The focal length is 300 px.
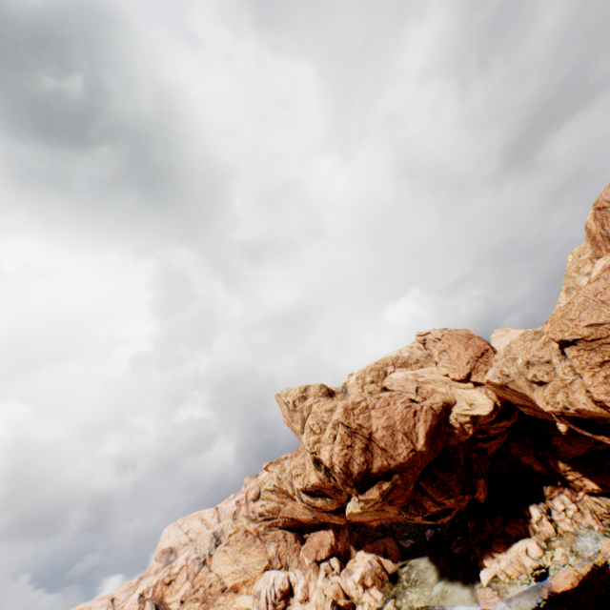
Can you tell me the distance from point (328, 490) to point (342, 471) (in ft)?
76.8

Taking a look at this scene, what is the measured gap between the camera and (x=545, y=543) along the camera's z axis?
48469mm

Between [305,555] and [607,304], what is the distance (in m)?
76.0

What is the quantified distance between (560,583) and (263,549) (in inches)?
2563

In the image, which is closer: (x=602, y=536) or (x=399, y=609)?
(x=602, y=536)

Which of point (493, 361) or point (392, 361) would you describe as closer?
point (493, 361)

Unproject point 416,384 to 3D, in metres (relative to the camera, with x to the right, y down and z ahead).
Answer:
(21.16, 15.04, 57.62)

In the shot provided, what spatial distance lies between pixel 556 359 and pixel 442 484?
30904 mm

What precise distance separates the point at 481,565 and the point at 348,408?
33926 mm

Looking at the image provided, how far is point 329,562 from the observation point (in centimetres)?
6844

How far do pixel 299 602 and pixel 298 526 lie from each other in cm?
1463

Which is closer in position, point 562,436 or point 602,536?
point 602,536

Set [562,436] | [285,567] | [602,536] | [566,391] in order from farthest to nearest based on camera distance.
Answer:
[285,567] > [562,436] > [602,536] > [566,391]

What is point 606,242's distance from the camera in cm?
3772

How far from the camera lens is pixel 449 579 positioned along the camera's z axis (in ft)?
181

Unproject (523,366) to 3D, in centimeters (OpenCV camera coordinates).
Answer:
(2878, 809, 4012)

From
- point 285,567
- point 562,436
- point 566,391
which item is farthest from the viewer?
point 285,567

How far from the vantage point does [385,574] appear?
64.6 meters

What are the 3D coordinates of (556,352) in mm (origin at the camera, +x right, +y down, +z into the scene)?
(26993, 5071, 32781)

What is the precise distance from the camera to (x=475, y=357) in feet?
189

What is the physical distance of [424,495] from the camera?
52.2 m

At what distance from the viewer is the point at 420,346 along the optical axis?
77562 mm

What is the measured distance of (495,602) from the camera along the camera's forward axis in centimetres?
4397
